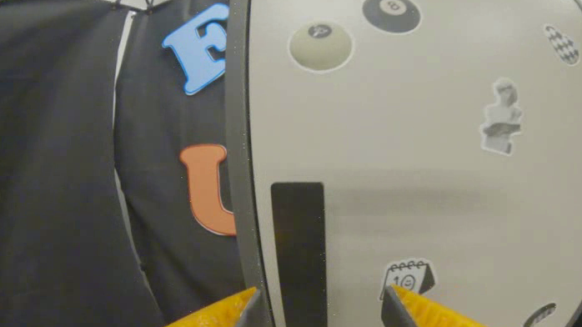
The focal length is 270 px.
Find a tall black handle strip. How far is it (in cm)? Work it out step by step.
Pixel: (300, 264)
Opposite edges: (277, 266), (326, 264)
Span in pixels = √((326 − 277)² + (266 − 264)²) = 49 px
Physical span ≈ 3.9 cm
Depth = focal length × physical span / span in pixels = 270 × 3.9 / 49 = 21.5 cm
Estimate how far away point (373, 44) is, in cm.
16.6
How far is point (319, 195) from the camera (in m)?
0.19
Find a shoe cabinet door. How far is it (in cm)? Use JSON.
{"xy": [441, 199], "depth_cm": 17.9}
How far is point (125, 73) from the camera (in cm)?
75.6
